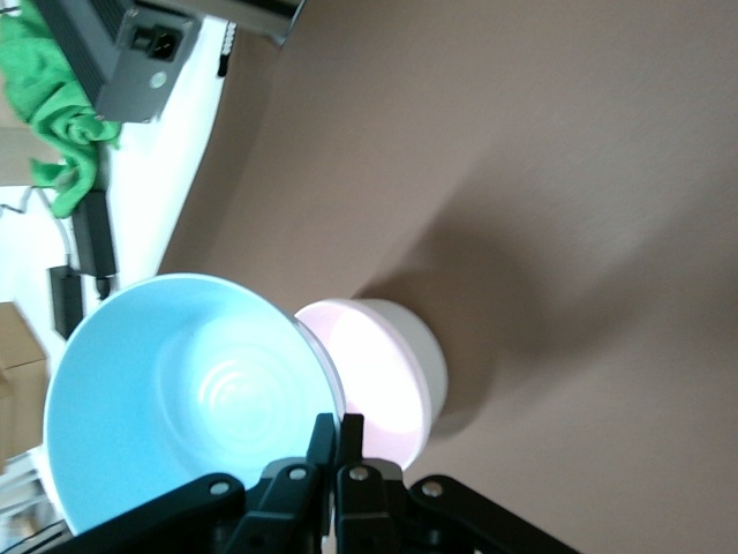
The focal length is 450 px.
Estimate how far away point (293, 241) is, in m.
0.360
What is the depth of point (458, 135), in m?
0.260
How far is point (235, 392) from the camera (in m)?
0.193
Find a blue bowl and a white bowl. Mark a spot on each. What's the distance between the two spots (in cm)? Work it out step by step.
Blue bowl: at (186, 394), depth ≈ 19.5 cm
White bowl: at (429, 361), depth ≈ 26.7 cm
Offset across the image ≈ 11.6 cm
Depth offset = 26.7 − 19.5 = 7.2 cm
Total distance = √(offset across the image² + depth offset²) = √(11.6² + 7.2²) = 13.7 cm
